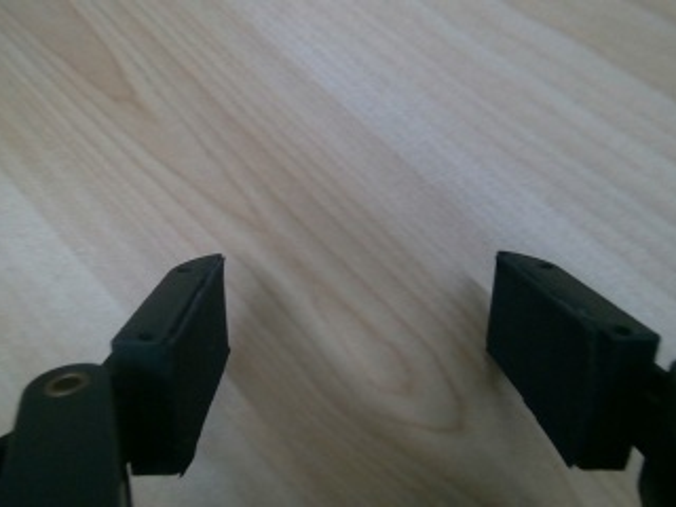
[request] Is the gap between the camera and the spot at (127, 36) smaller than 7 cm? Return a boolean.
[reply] False
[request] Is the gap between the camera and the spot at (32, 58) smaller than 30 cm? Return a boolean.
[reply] True
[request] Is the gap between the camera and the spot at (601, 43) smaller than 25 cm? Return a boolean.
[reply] True
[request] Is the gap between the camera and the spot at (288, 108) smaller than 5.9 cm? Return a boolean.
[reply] False
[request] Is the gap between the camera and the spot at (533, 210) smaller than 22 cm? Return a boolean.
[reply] True
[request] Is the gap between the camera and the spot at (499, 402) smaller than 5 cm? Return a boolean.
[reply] False
